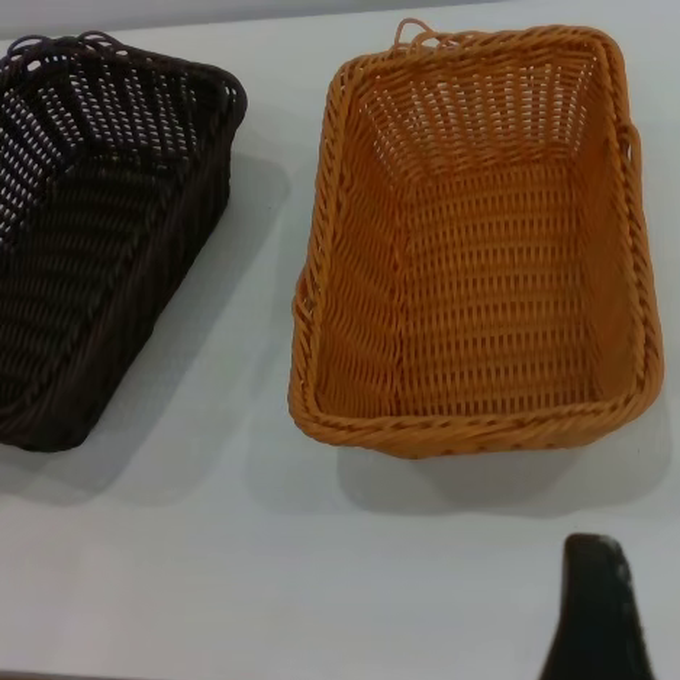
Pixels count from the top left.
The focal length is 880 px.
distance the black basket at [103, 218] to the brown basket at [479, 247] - 278 mm
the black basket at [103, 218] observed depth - 641 mm
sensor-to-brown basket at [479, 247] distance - 579 mm
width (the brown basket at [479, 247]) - 190 mm
